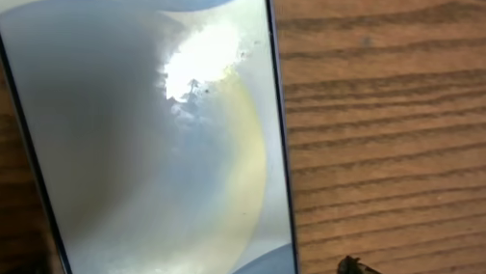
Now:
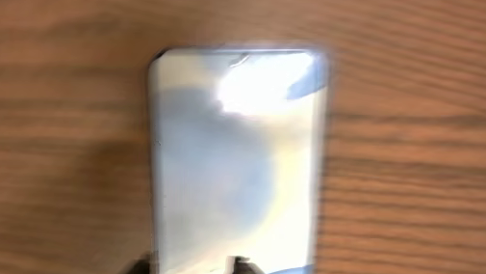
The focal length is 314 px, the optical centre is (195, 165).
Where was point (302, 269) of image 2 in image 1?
[290, 251]
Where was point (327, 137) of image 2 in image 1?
[281, 55]
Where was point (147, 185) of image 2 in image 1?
[31, 178]
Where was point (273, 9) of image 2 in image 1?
out of view
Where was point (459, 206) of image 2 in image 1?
[448, 123]
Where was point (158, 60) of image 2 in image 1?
out of view
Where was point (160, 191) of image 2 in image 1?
[54, 183]
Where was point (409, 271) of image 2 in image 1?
[408, 216]
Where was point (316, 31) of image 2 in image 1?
out of view
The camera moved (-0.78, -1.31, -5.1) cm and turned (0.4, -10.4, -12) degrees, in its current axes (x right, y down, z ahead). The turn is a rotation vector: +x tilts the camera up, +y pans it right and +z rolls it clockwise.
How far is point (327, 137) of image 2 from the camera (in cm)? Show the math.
Same point in image 1: (281, 55)
Lens distortion: small
Corrected for the turn = (281, 55) rotated by (-0.4, 10.4, 12) degrees = (369, 77)
Disparity in y = 77 - 137 = -60 px
Pixels from centre = 77 - 165 = -88 px
Depth = (focal length × move down - pixels from centre × move ahead) / disparity = (314 × (-1.31) - (-88) × (-5.1)) / (-60) = (-411.34 - 448.8) / (-60) = -860.14 / (-60) = 14.3 cm
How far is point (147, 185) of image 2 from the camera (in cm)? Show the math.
Same point in image 1: (31, 178)
Lens distortion: small
Corrected for the turn = (31, 178) rotated by (-0.4, 10.4, 12) degrees = (98, 153)
Disparity in x = 98 - 147 = -49 px
Pixels from centre = 98 - 195 = -97 px
Depth = (focal length × move right - pixels from centre × move ahead) / disparity = (314 × (-0.78) - (-97) × (-5.1)) / (-49) = (-244.92 - 494.7) / (-49) = -739.62 / (-49) = 15.1 cm
